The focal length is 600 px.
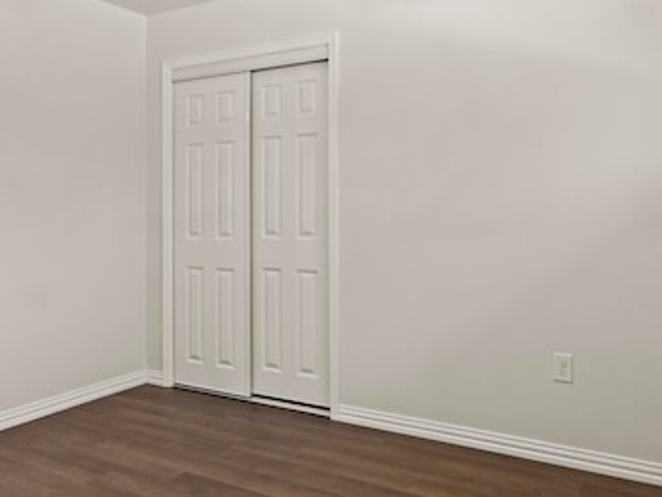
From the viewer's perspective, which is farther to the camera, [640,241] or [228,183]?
[228,183]

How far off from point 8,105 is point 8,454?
5.79 ft

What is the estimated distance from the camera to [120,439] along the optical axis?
3.11 metres

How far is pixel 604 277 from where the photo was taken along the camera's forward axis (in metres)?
2.66

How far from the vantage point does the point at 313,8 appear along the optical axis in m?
3.31

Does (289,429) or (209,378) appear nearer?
(289,429)

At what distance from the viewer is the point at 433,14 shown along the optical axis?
9.73 feet

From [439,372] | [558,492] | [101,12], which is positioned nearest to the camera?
[558,492]

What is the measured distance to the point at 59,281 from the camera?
139 inches

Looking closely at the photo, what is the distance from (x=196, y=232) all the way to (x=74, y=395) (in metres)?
1.19

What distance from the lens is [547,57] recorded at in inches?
106

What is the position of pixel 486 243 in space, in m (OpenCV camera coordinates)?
(0.75, -0.03, 2.91)

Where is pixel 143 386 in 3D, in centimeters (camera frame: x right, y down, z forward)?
(-123, 89, 402)

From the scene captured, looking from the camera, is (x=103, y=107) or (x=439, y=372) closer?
(x=439, y=372)

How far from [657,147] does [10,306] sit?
328cm

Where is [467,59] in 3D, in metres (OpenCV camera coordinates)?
(0.67, -0.93, 2.89)

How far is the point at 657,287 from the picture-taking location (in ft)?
8.39

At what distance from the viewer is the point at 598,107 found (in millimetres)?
2612

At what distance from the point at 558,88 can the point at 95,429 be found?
2.87 meters

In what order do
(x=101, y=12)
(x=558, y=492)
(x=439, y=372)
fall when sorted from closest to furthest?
(x=558, y=492) → (x=439, y=372) → (x=101, y=12)

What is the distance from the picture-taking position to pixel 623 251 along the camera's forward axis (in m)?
2.62

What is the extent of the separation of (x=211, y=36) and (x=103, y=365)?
84.9 inches

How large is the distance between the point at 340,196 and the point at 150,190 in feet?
4.74
